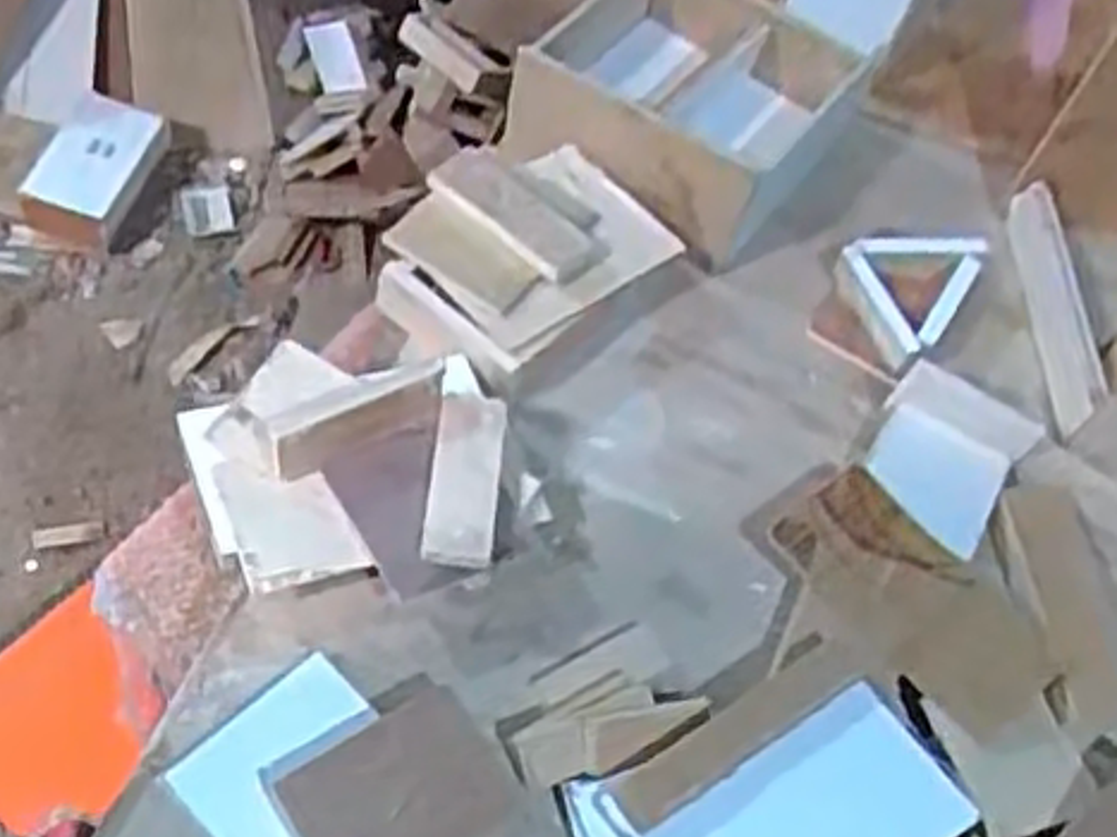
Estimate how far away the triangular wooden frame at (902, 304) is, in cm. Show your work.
Edges: (834, 271), (983, 270)
Real span ≈ 7.8 cm
Apparent span = √((983 − 834)² + (271 − 270)²) = 149 px
Focal length ≈ 1360 px
Distance = focal length × real span ÷ apparent span = 1360 × 7.8 ÷ 149 = 71.2 cm
